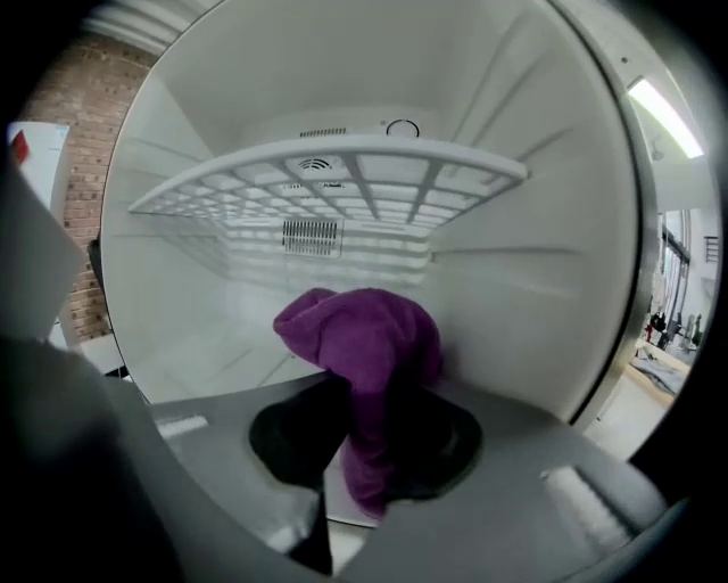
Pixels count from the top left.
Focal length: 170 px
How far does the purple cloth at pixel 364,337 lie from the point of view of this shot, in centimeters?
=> 8.3
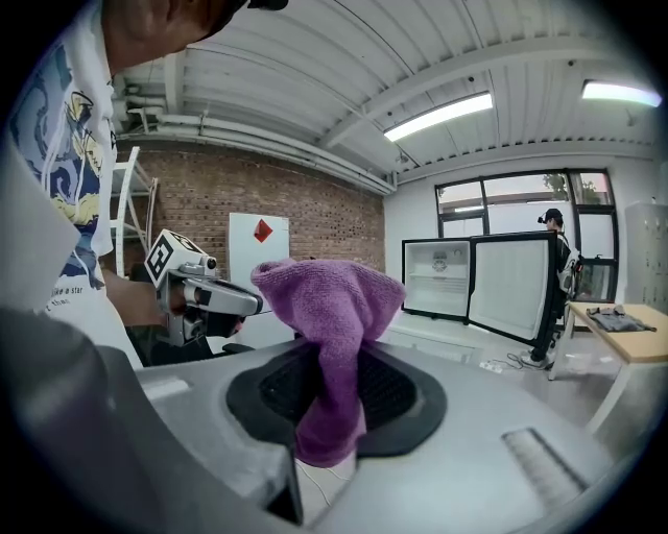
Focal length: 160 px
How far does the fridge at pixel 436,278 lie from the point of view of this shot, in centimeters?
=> 94.4
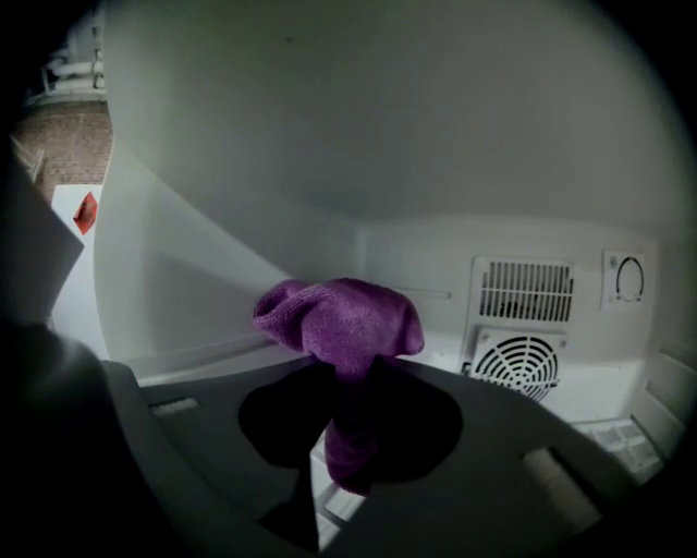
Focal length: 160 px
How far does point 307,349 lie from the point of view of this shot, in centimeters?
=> 9.2
